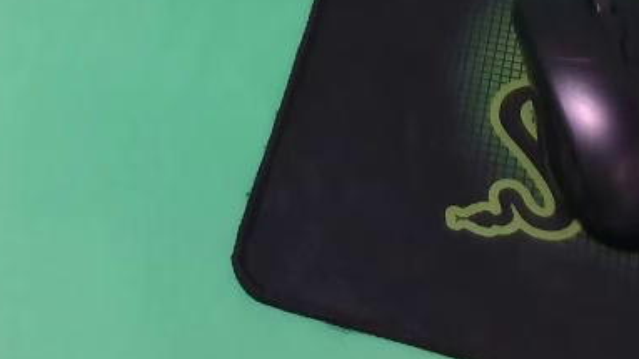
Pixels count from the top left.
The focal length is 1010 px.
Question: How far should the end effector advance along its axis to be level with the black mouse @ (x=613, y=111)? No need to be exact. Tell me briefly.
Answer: The approach-axis offset between the TCP and the black mouse @ (x=613, y=111) is 9 inches.

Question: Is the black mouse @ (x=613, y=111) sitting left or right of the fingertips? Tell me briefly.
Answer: Relative to the end effector, the black mouse @ (x=613, y=111) falls on the right.

